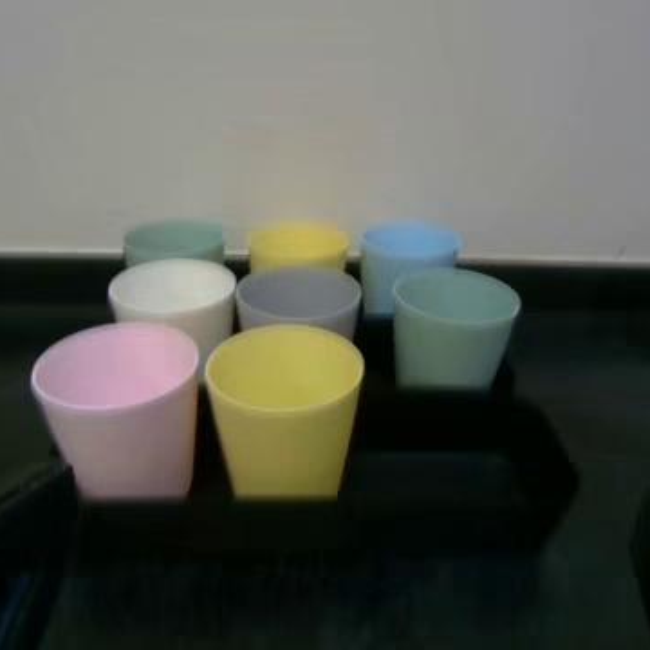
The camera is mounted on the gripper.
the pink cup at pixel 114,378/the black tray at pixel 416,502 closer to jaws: black tray
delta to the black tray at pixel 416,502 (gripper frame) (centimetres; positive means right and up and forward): [3.3, -11.5, 13.3]
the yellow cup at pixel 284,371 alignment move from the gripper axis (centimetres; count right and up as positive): [-3.4, -8.4]
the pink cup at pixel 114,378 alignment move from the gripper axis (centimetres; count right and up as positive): [-11.6, -7.9]
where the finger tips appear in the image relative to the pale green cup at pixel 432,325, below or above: below
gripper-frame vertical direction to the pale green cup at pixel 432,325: down
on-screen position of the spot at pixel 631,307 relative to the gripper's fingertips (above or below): above
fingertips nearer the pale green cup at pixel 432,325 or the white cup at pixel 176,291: pale green cup
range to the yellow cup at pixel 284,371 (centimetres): 30.8
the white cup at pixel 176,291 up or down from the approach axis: down
